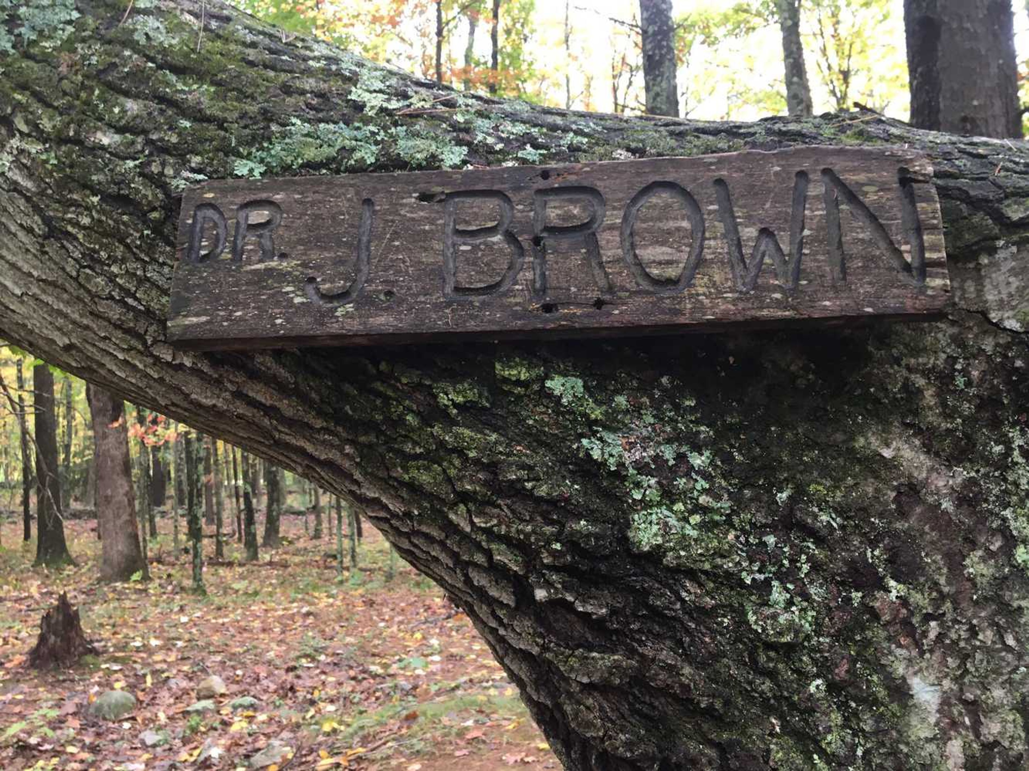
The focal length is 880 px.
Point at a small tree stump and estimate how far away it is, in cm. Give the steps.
Position in the image: (60, 637)
Edge pixels: (51, 667), (67, 593)
Size in the image = √((67 - 51)² + (667 - 593)²) = 76 px
True size ≈ 40.7 cm
Distance = focal length × true size / size in the image = 880 × 40.7 / 76 = 471.3 cm
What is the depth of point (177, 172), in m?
1.720
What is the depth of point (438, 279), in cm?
165.4
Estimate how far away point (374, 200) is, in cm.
169.0
